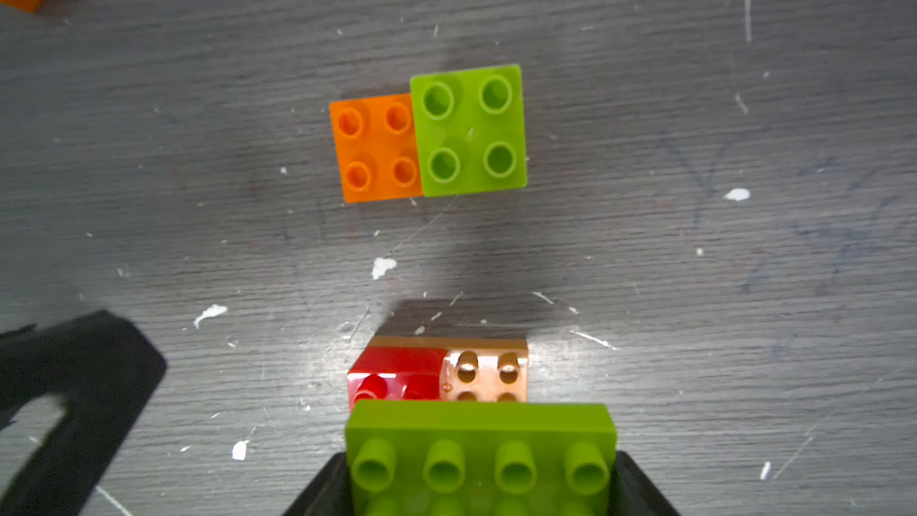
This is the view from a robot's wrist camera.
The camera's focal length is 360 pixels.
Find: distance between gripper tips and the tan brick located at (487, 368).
4.1 centimetres.
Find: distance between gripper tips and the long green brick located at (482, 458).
1.7 centimetres.
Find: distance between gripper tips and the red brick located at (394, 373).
4.5 centimetres.
